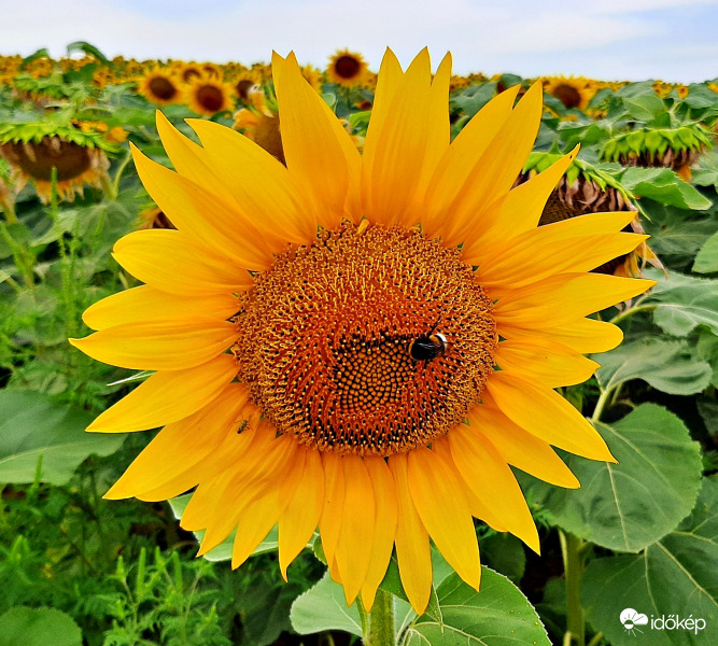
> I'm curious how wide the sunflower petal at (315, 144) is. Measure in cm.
Around 2.7 cm.
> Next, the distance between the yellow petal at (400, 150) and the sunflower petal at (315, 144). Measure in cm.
Around 3.6 cm.
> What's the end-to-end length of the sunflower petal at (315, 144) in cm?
Around 7.5 cm.
